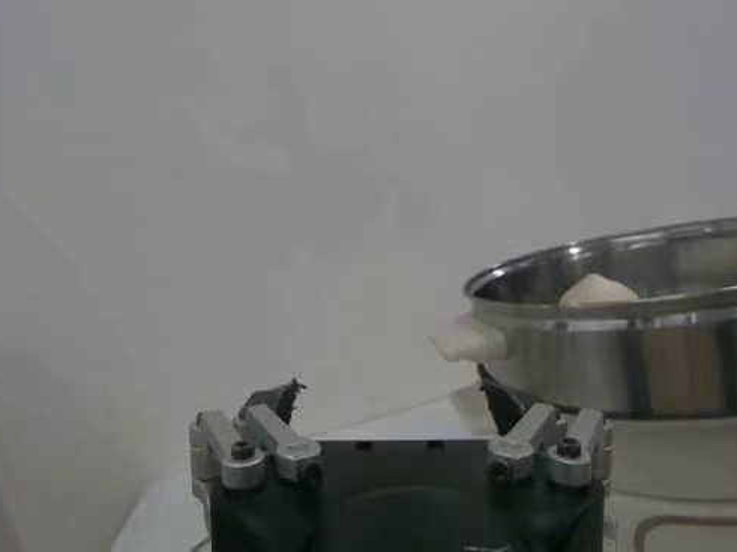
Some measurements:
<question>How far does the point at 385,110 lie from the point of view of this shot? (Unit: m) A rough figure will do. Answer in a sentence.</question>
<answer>The distance between the lens and the point at 385,110 is 0.69 m.</answer>
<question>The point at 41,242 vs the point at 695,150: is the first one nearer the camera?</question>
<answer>Yes.</answer>
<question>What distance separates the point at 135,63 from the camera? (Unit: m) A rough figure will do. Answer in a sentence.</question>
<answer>The point at 135,63 sits 0.63 m from the camera.</answer>
